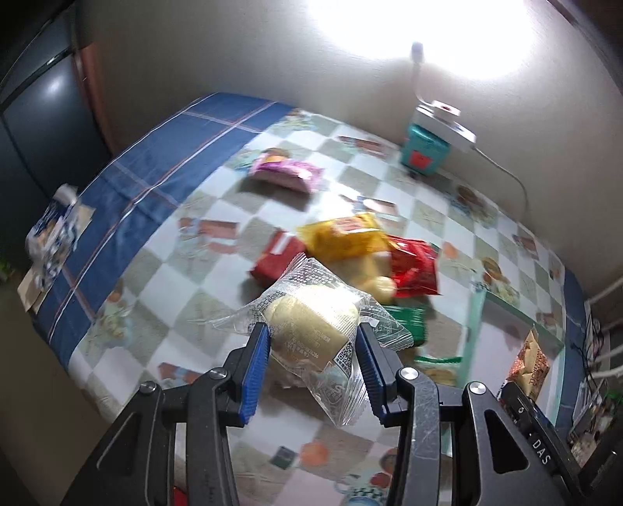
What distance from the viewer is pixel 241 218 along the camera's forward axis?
1.027 feet

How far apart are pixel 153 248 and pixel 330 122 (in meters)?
0.421

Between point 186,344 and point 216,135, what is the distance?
393mm

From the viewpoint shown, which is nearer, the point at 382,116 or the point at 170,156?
the point at 170,156

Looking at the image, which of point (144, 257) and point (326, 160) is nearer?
point (144, 257)

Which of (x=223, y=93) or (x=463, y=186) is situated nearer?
(x=463, y=186)

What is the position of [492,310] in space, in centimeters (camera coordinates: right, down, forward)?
(27.5, 6.6, 28.1)

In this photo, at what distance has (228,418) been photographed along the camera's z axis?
0.062 meters

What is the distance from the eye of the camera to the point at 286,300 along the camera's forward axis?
127 mm

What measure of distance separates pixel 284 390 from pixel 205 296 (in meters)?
0.137

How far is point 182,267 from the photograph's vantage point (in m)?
0.270

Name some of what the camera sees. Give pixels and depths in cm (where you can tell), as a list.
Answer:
- dark glossy cabinet (35, 116)
- pink packet (286, 173): 31.7 cm
- checkered table (187, 249): 28.2 cm
- clear-wrapped bun (311, 323)
- plain beige wall (241, 58)

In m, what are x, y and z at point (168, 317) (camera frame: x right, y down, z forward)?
(-0.165, 0.059, 0.240)

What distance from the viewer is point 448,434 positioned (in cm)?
17.9

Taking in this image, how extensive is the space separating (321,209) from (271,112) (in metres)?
0.309

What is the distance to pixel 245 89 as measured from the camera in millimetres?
479

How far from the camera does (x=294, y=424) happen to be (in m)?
0.207

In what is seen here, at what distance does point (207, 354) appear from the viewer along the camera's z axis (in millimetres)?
229
